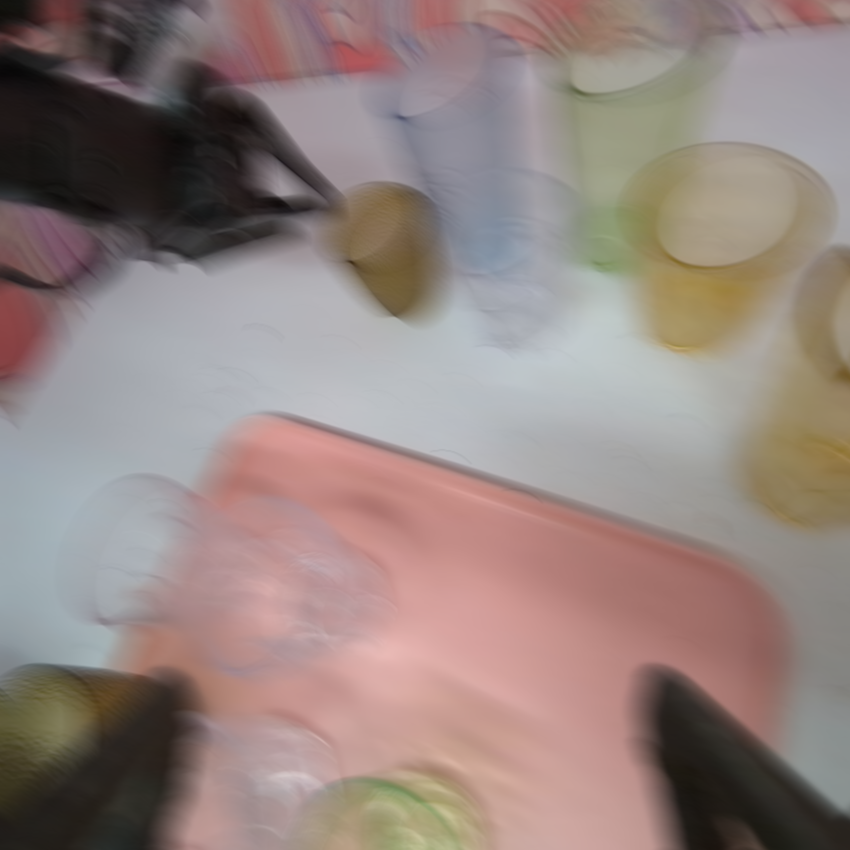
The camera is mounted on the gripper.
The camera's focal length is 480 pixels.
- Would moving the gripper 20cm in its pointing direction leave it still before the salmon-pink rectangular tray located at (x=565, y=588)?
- No.
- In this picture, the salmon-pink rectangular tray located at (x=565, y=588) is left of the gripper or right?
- Right.
